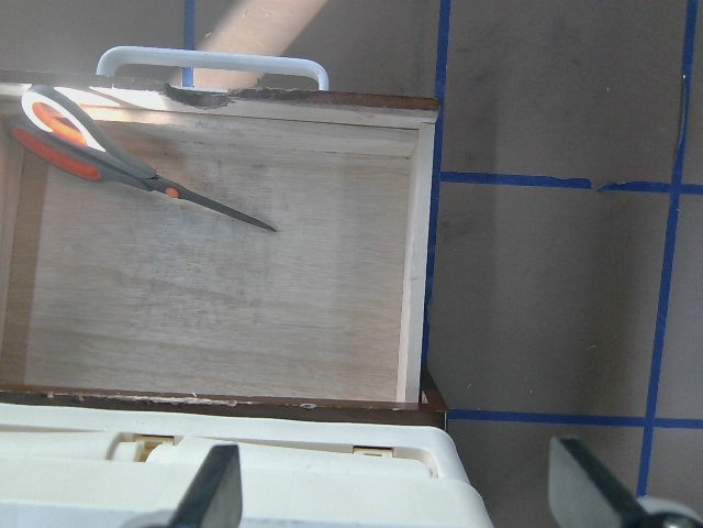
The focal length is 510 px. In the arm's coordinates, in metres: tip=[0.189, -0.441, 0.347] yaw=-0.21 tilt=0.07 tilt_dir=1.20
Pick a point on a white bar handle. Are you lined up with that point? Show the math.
White bar handle: at (118, 55)
Spot straight below the gripper: (369, 333)
Error right in the image: about -0.174 m
Error up in the image: about 0.203 m
Image right, in the arm's axes = (cos(yaw), sin(yaw)) = (cos(-0.21), sin(-0.21)) = (0.978, -0.208)
Image up, in the arm's axes = (-sin(yaw), cos(yaw)) = (0.208, 0.978)
Move = error right * image right + error up * image up = -0.174 * (0.978, -0.208) + 0.203 * (0.208, 0.978) = (-0.128, 0.235) m
Target = tip + move = (0.189, -0.441) + (-0.128, 0.235) = (0.061, -0.206) m
Distance to move = sqrt((-0.128)^2 + 0.235^2) = 0.268 m
Lined up (within 0.02 m)? 0.268 >= 0.02, so no
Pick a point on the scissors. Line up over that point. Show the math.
Scissors: at (57, 131)
Spot straight below the gripper: (369, 333)
Error right in the image: about -0.211 m
Error up in the image: about 0.148 m
Image right, in the arm's axes = (cos(yaw), sin(yaw)) = (cos(-0.21), sin(-0.21)) = (0.978, -0.208)
Image up, in the arm's axes = (-sin(yaw), cos(yaw)) = (0.208, 0.978)
Move = error right * image right + error up * image up = -0.211 * (0.978, -0.208) + 0.148 * (0.208, 0.978) = (-0.176, 0.189) m
Target = tip + move = (0.189, -0.441) + (-0.176, 0.189) = (0.013, -0.252) m
Distance to move = sqrt((-0.176)^2 + 0.189^2) = 0.258 m
Lined up before the move (within 0.02 m)? 0.258 >= 0.02, so no
